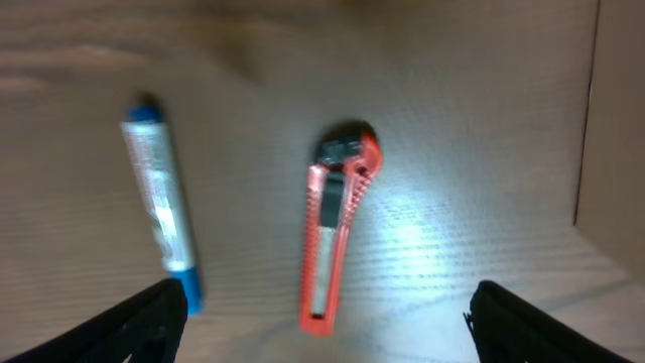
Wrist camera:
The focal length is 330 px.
Along the gripper's pointing direction, the blue-capped marker at <144, 127> lies ahead of the fingertips by 9 cm.
Along the gripper's pointing direction, the red utility knife at <348, 159> lies ahead of the fingertips by 9 cm.
Lining the jaws up with the blue-capped marker at <144, 127> requires a translation of 9 cm to the left and 2 cm up.
Relative to the gripper, the red utility knife at <348, 159> is on the right.
